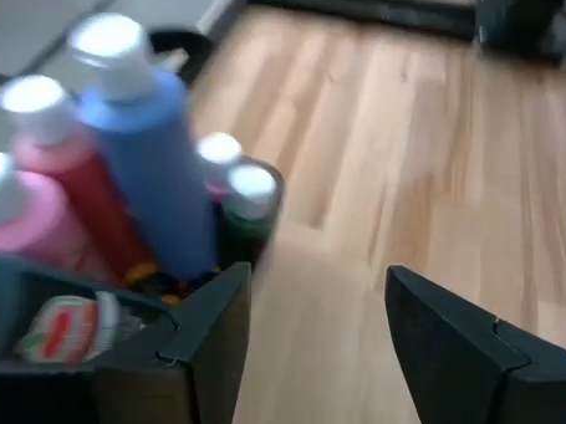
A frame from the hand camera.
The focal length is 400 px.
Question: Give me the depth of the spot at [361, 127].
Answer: 43.0 cm

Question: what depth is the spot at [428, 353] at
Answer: 8.0 cm

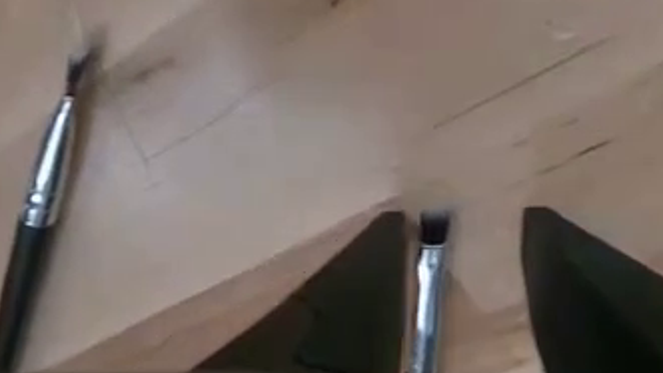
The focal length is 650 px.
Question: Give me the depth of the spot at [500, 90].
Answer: 8.6 cm

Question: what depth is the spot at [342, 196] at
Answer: 10.2 cm

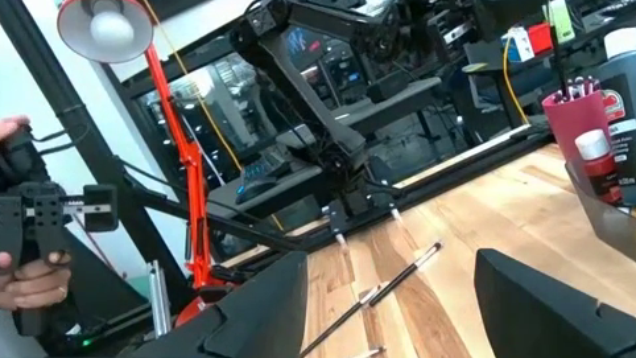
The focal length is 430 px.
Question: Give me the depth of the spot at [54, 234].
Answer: 46.5 cm

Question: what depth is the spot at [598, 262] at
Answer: 38.4 cm

